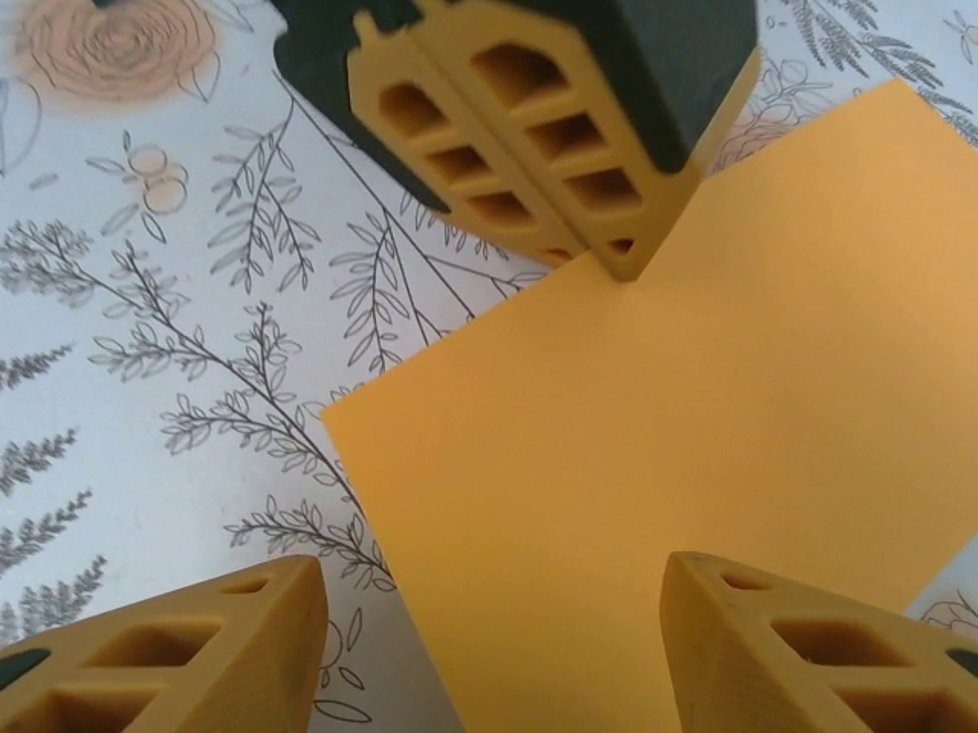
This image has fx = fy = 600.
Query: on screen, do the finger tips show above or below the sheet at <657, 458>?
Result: Below.
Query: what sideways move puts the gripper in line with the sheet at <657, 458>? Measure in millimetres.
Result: Right: 34 mm.
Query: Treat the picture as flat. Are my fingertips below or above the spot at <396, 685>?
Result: Above.
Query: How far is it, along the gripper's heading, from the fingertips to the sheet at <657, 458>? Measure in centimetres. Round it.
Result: 3 cm.
